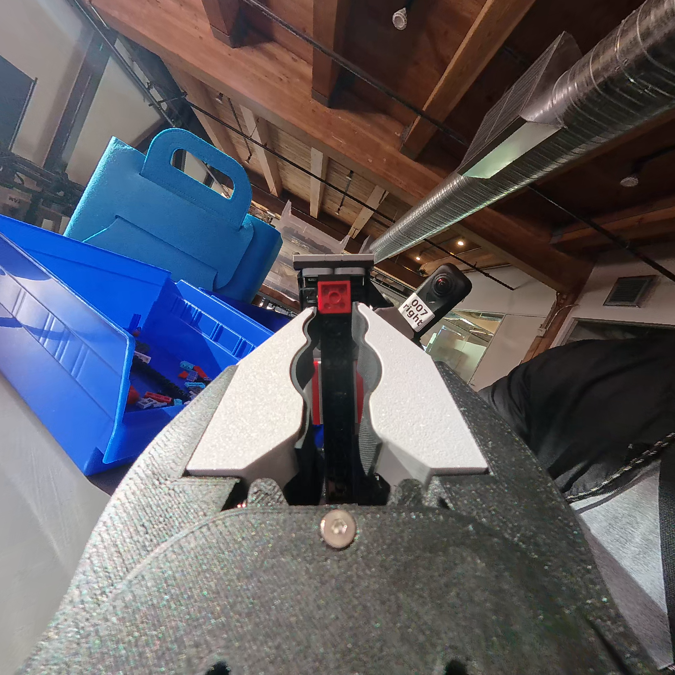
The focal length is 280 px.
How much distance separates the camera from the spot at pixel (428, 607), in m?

0.04

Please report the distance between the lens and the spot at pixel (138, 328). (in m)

0.43

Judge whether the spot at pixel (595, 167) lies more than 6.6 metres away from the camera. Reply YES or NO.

NO

